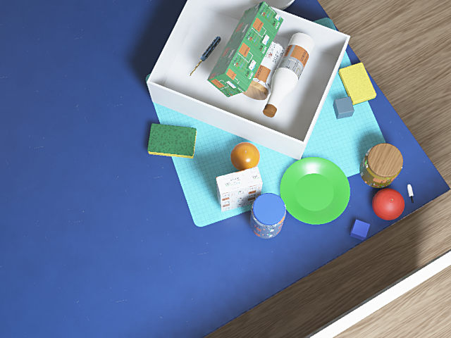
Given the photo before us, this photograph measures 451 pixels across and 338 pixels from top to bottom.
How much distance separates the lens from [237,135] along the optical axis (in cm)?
171.4

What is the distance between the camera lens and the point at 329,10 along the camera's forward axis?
257.8 centimetres

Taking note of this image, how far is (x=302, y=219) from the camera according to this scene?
1.633 m

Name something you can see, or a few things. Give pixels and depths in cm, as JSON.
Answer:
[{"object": "sponge", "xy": [356, 83], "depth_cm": 172.6}]

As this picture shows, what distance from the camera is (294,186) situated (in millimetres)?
1671

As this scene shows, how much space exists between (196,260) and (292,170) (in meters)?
0.318

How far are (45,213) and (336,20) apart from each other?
4.605 feet

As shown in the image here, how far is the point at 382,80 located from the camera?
249.5cm

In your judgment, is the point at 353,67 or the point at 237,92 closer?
the point at 237,92

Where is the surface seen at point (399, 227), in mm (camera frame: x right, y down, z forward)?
(591, 197, 2339)

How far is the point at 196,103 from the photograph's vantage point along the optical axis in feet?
5.330

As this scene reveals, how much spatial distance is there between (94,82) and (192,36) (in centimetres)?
28.1

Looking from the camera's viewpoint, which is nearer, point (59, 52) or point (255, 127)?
point (255, 127)

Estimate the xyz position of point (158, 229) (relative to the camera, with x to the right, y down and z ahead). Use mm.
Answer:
(-161, 146, 1651)

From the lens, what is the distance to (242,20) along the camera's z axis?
166.7 cm

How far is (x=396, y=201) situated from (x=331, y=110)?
0.955 ft

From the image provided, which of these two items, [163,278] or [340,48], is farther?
[340,48]

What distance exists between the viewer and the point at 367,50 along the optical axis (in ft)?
8.301
